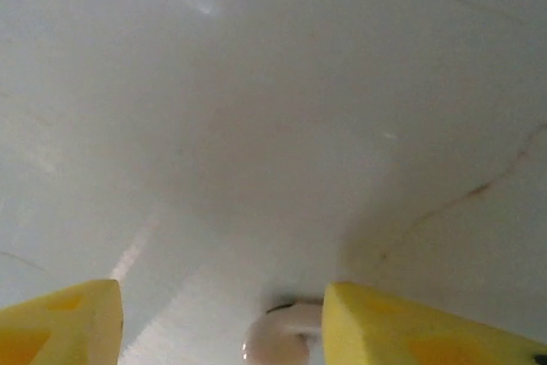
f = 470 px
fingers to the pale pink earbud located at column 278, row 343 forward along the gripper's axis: 8 millimeters
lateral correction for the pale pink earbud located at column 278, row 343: right
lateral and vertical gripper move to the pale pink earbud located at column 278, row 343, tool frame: right 13 millimeters, down 22 millimeters
